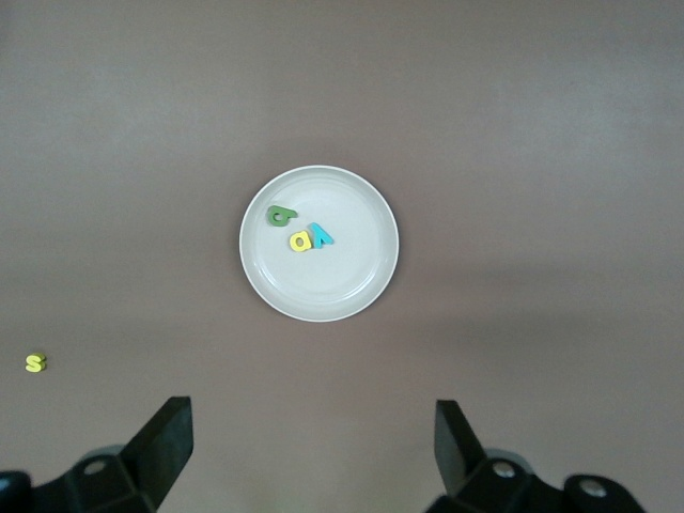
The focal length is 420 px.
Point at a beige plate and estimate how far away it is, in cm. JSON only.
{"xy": [343, 283], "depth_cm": 54.6}
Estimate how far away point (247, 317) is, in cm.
55.8
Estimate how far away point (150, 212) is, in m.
0.53
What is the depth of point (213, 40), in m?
0.49
